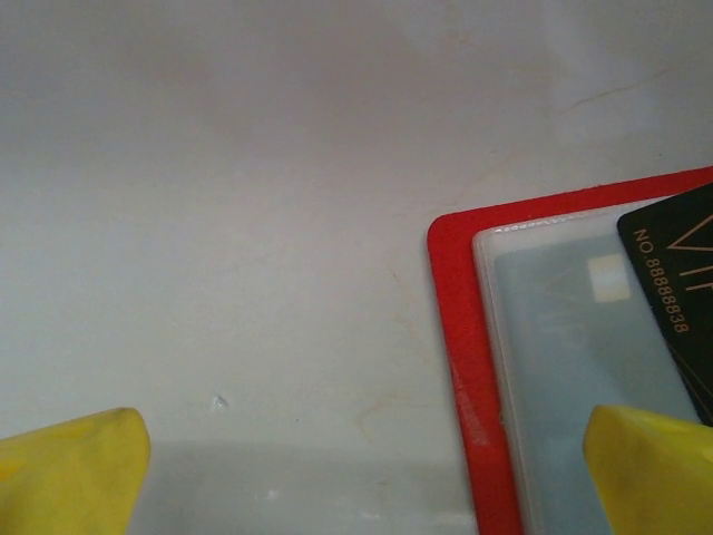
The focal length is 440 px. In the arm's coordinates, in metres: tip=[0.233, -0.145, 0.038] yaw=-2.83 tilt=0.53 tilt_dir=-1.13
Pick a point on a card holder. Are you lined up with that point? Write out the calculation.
Card holder: pixel (456, 336)
Where the gripper would land: (371, 403)
Offset right in the image ≈ 0.023 m
Offset up in the image ≈ 0.018 m
Image right, in the arm's axes = (cos(yaw), sin(yaw)) = (cos(-2.83), sin(-2.83)) = (-0.952, -0.307)
Image up, in the arm's axes = (-sin(yaw), cos(yaw)) = (0.307, -0.952)
Move = offset right × image right + offset up × image up = 0.023 × (-0.952, -0.307) + 0.018 × (0.307, -0.952) = (-0.016, -0.024) m
New position = tip + move = (0.233, -0.145) + (-0.016, -0.024) = (0.217, -0.169) m
Distance to move = √((-0.016)² + (-0.024)²) = 0.029 m
Lined up (within 0.02 m)? 0.029 ≥ 0.02, so no
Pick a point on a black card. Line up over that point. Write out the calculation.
Black card: pixel (682, 269)
Where the gripper would land: (371, 403)
Offset right in the image ≈ 0.074 m
Offset up in the image ≈ 0.034 m
Image right, in the arm's axes = (cos(yaw), sin(yaw)) = (cos(-2.83), sin(-2.83)) = (-0.952, -0.307)
Image up, in the arm's axes = (-sin(yaw), cos(yaw)) = (0.307, -0.952)
Move = offset right × image right + offset up × image up = 0.074 × (-0.952, -0.307) + 0.034 × (0.307, -0.952) = (-0.060, -0.055) m
New position = tip + move = (0.233, -0.145) + (-0.060, -0.055) = (0.173, -0.200) m
Distance to move = √((-0.060)² + (-0.055)²) = 0.081 m
Lined up before the move (within 0.02 m)? 0.081 ≥ 0.02, so no
